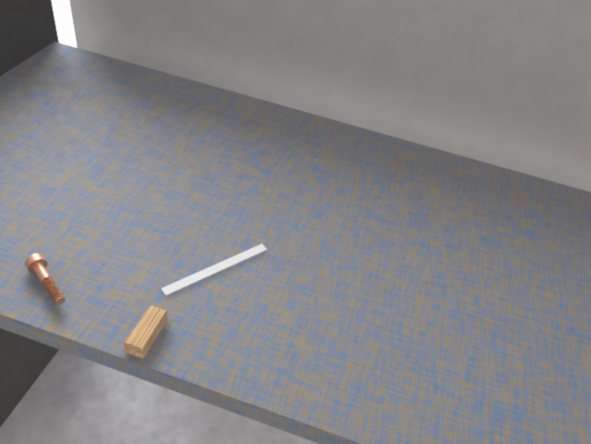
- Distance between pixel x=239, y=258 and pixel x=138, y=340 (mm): 179 mm
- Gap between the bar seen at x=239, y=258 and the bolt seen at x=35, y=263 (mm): 109 mm
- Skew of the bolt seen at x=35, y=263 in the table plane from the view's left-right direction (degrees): 50°
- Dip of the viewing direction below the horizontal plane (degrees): 43°
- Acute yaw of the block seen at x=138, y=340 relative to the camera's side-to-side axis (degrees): 72°
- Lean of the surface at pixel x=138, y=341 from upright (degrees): 88°
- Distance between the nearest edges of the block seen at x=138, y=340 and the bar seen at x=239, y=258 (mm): 30 mm
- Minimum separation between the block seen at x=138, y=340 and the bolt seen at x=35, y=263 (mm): 94 mm
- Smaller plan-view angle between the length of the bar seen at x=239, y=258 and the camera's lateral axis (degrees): 37°
